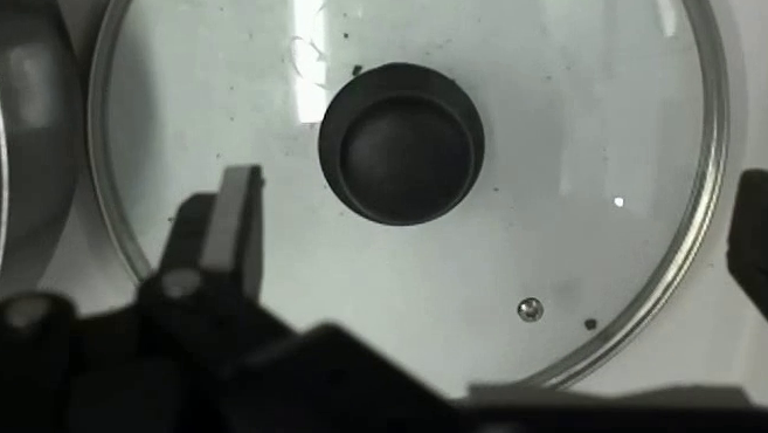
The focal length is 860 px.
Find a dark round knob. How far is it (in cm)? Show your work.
Position in the image: (401, 126)
Endpoints: (319, 143), (483, 143)
Size in the image = 483 - 319 = 164 px
Actual size: about 5.6 cm
Depth = focal length * actual size / size in the image = 860 * 5.6 / 164 = 29.4 cm
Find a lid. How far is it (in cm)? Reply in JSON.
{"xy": [410, 25], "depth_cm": 33.9}
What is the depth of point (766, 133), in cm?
32.8
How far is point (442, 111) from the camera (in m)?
0.285
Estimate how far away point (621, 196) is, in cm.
33.9
